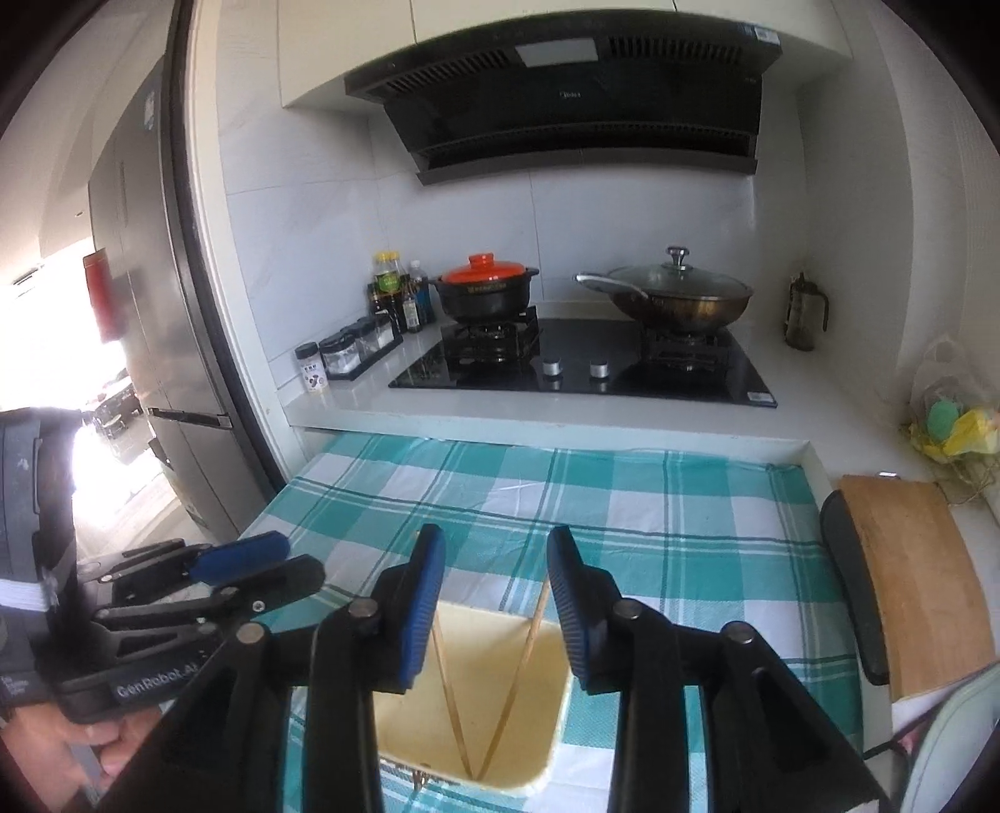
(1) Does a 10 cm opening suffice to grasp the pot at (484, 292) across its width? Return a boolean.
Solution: false
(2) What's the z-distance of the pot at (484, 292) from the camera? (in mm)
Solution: 749 mm
